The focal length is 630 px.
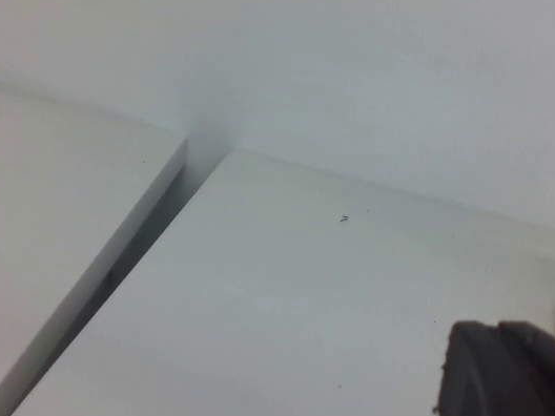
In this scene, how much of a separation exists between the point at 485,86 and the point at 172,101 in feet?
1.23

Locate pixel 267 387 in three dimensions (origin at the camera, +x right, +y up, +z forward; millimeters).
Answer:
(-8, -141, 499)

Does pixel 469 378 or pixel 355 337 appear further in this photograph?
pixel 355 337

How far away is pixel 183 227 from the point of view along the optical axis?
707 millimetres

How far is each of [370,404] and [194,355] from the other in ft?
0.48

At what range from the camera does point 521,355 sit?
98mm

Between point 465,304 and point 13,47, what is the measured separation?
645 millimetres

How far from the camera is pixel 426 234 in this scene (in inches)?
28.82

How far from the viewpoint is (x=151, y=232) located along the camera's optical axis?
759mm

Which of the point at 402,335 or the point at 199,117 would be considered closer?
the point at 402,335

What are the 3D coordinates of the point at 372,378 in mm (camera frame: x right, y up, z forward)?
(76, -138, 518)

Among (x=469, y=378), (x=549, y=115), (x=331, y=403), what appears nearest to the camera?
(x=469, y=378)

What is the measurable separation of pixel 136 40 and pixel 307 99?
223mm

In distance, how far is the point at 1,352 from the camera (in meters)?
0.47

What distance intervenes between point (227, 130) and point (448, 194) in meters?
0.28

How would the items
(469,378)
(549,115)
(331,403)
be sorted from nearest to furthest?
(469,378) < (331,403) < (549,115)

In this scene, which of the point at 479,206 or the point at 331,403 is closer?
the point at 331,403

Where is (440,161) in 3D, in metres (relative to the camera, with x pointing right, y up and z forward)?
(0.187, 0.054, 0.741)

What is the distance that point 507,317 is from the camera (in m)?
0.60

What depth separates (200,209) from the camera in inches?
29.48

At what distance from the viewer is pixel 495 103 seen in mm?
685

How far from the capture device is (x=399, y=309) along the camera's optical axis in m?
0.60

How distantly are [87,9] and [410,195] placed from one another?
0.46m
